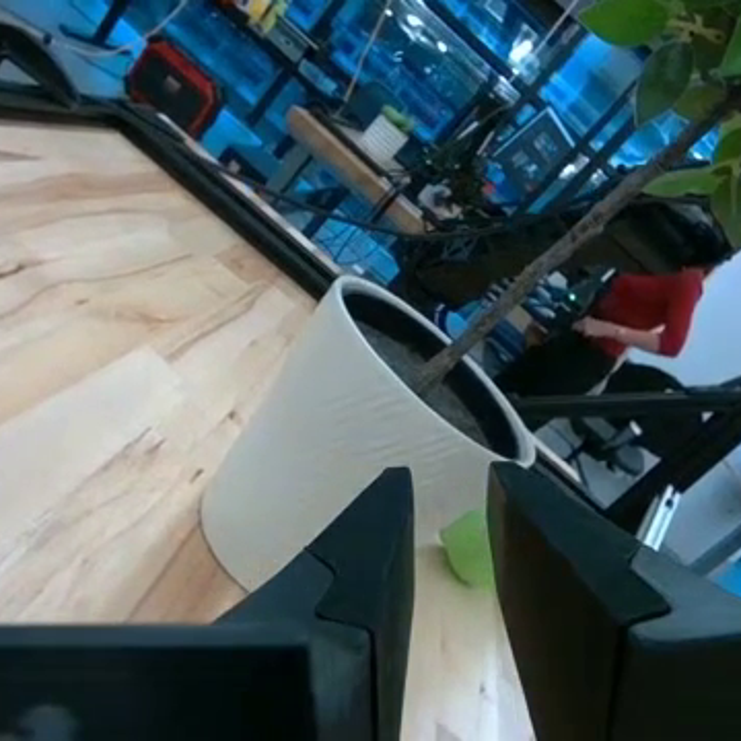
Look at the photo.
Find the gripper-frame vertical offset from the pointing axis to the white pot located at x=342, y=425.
Down by 6.2cm.
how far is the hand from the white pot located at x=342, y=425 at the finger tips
Approximately 17.9cm.
